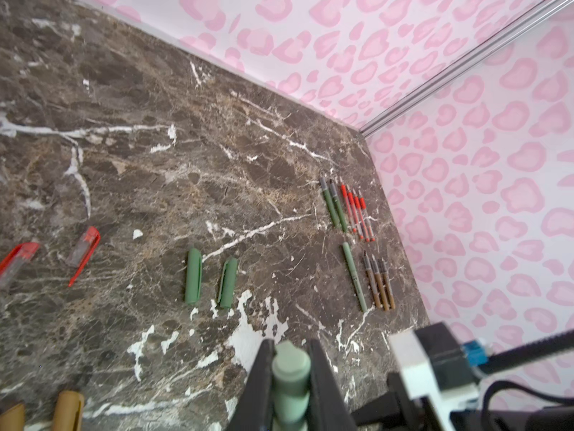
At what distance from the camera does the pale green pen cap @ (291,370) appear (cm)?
7 centimetres
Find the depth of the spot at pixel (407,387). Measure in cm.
17 centimetres
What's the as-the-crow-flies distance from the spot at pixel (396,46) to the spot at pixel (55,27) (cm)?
63 centimetres
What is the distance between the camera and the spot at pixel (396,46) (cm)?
58 centimetres
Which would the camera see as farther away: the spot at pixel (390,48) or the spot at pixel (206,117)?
the spot at pixel (390,48)
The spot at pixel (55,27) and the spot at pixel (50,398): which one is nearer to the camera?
the spot at pixel (50,398)
